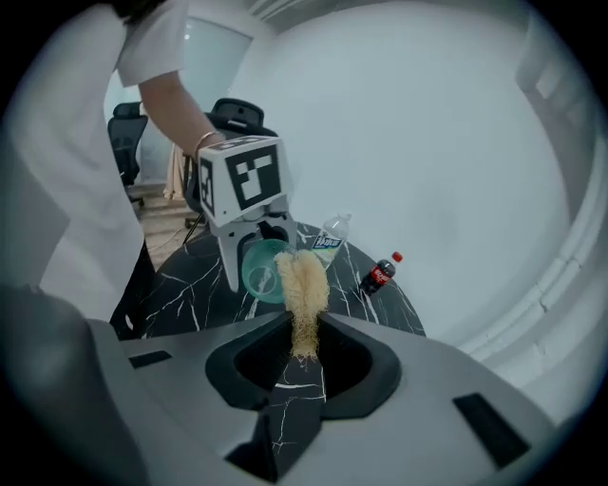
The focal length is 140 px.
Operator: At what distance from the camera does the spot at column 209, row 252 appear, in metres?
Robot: That's 0.31 metres.
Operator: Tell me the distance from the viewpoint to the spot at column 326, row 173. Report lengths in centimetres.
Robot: 89 centimetres or so.
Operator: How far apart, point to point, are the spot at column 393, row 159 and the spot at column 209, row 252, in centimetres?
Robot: Looks like 86 centimetres.
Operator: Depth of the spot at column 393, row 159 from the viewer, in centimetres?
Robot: The camera is 60 centimetres from the spot at column 393, row 159.
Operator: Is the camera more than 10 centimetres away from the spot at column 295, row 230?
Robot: Yes
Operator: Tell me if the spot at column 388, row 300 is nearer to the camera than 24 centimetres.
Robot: No
